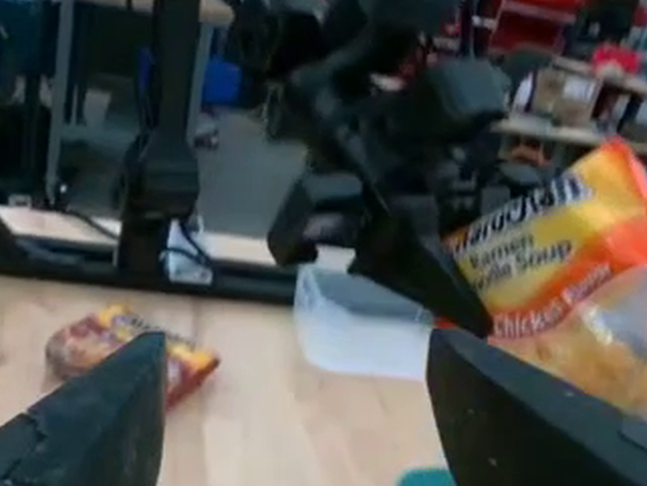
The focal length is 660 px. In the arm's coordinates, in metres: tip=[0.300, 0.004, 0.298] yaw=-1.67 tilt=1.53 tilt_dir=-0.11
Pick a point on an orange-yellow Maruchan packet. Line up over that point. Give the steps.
Orange-yellow Maruchan packet: pixel (567, 257)
Spot straight below the gripper: below the picture
Gap right in the picture ≈ 0.143 m
Gap up in the picture ≈ 0.167 m
Picture right, in the arm's axes = (cos(yaw), sin(yaw)) = (cos(-1.67), sin(-1.67)) = (-0.099, -0.995)
Picture up, in the arm's axes = (-sin(yaw), cos(yaw)) = (0.995, -0.099)
Move = gap right × picture right + gap up × picture up = 0.143 × (-0.099, -0.995) + 0.167 × (0.995, -0.099) = (0.152, -0.159) m
Goal = tip + move = (0.300, 0.004) + (0.152, -0.159) = (0.452, -0.155) m
Length of the move = √(0.152² + (-0.159)²) = 0.220 m
Lined up before the move (within 0.02 m)? 0.220 ≥ 0.02, so no
